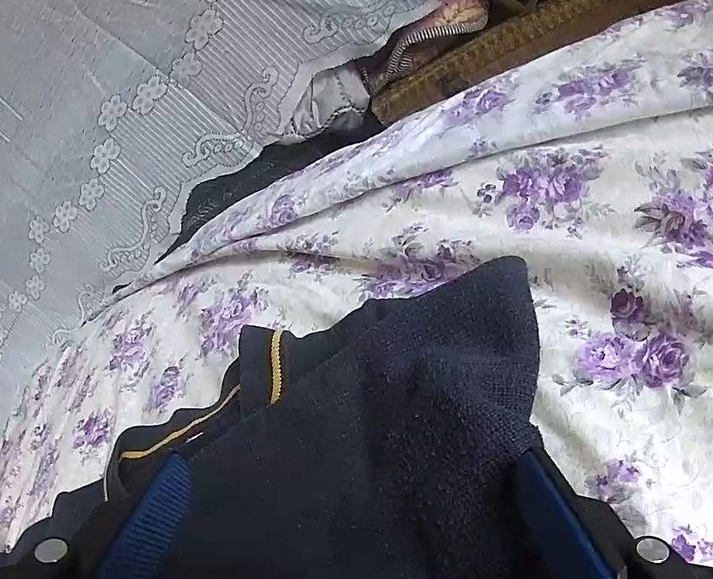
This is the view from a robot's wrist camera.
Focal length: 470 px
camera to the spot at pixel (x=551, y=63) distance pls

9.5 in from the camera.

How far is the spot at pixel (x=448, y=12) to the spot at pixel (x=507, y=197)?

roughly 12.9 in

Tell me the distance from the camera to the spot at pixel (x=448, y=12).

Around 16.8 in.

